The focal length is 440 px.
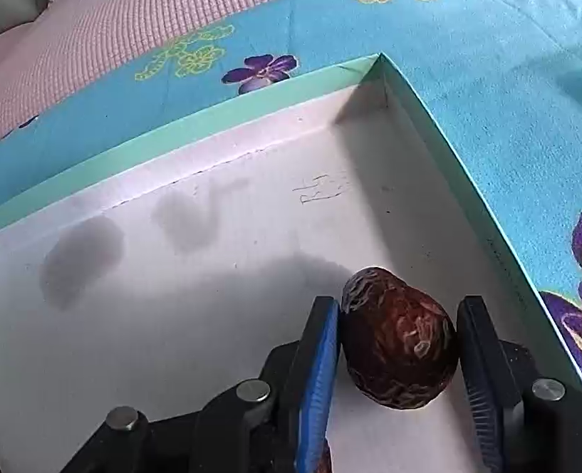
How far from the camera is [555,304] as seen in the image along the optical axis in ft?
0.409

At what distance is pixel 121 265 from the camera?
7.84 inches

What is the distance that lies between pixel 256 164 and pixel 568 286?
145mm

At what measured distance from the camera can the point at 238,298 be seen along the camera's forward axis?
0.555ft

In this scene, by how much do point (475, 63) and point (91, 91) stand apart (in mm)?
291

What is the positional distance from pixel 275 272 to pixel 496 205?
0.089 meters

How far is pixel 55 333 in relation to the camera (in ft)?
0.625

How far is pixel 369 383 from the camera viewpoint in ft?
0.374

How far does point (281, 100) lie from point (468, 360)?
143mm

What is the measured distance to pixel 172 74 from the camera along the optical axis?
287 mm

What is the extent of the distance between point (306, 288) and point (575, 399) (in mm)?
107

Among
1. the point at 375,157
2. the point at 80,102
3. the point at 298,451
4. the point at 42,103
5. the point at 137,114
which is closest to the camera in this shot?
the point at 298,451

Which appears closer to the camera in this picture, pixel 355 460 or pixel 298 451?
pixel 298 451

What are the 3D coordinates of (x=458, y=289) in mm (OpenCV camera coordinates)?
(56, 19, 141)

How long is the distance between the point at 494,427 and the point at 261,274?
114 millimetres

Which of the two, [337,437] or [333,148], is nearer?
[337,437]

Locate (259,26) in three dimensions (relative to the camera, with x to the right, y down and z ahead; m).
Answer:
(-0.029, -0.150, 0.291)

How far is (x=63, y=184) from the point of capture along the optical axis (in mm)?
211

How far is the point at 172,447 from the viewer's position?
3.08 inches

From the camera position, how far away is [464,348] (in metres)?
0.101

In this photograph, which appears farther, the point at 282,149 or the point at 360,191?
the point at 282,149

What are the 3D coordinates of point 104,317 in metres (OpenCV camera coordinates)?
(-0.087, 0.037, 0.186)

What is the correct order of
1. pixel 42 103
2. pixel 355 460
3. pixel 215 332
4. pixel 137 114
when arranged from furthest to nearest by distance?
pixel 42 103, pixel 137 114, pixel 215 332, pixel 355 460
